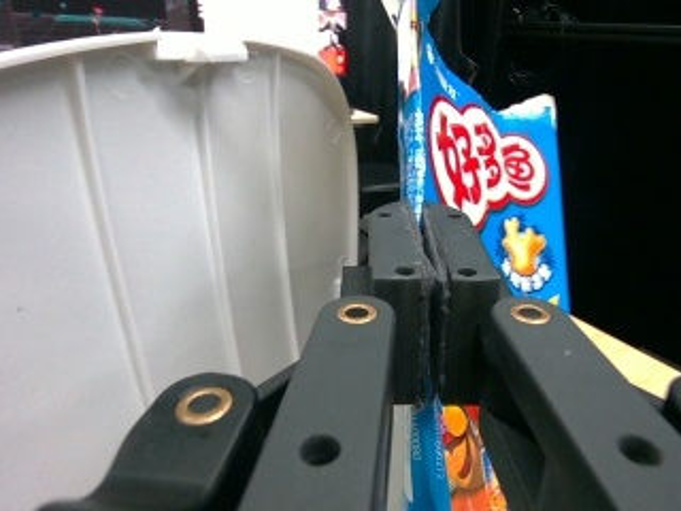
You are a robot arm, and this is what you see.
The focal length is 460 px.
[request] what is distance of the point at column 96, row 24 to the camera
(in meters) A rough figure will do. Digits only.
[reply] 1.44
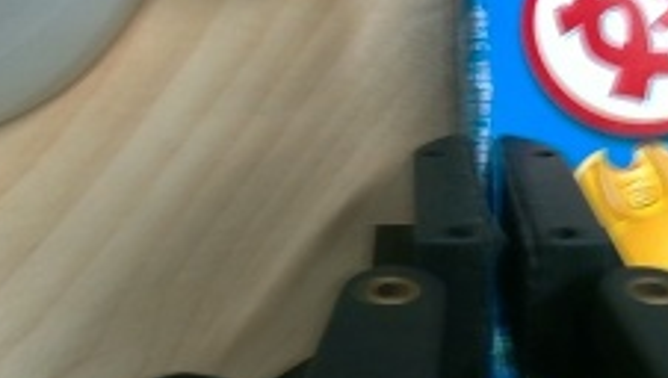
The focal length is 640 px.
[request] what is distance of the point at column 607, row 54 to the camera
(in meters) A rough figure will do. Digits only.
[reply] 0.12
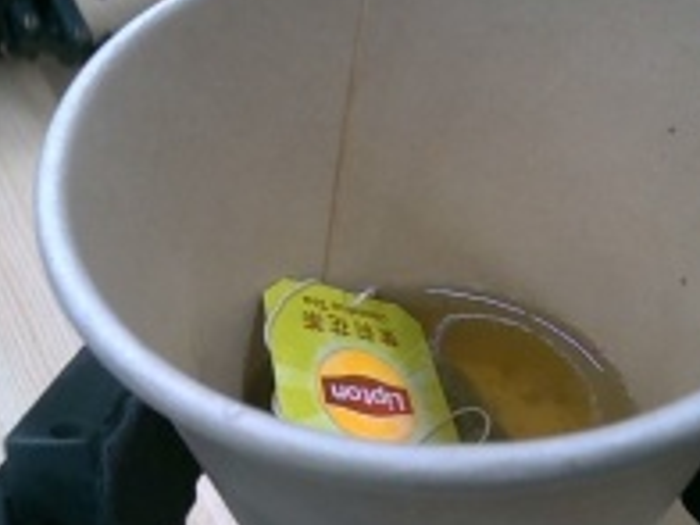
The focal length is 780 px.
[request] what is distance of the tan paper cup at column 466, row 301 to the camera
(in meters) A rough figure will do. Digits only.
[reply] 0.14
